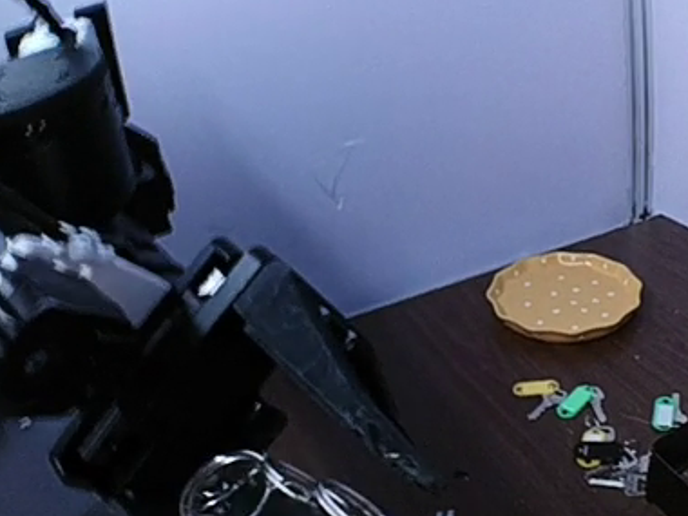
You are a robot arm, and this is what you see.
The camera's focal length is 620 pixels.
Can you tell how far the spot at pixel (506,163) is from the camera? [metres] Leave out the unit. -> 0.880
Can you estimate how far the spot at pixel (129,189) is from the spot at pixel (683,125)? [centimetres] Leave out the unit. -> 85.3
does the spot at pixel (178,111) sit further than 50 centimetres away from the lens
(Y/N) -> Y.
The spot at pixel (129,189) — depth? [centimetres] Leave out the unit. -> 23.2
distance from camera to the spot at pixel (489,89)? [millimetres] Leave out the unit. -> 828
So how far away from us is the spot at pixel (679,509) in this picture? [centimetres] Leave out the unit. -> 39.4
